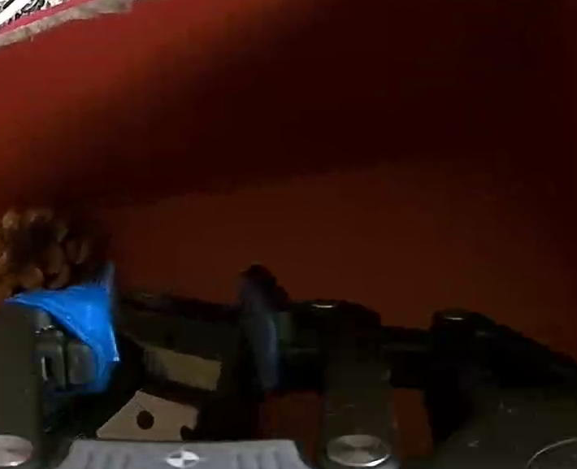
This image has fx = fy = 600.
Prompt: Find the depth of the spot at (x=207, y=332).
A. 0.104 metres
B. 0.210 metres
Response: B. 0.210 metres

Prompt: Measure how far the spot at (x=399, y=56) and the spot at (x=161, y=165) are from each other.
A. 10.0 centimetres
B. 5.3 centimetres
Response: A. 10.0 centimetres

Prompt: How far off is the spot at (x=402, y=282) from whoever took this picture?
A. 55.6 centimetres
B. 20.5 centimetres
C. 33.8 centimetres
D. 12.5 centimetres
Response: B. 20.5 centimetres

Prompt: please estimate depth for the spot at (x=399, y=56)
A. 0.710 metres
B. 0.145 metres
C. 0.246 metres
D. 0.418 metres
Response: B. 0.145 metres

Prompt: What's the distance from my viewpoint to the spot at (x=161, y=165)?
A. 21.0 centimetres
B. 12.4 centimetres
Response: A. 21.0 centimetres

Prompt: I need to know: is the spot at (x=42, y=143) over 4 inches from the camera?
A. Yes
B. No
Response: A. Yes

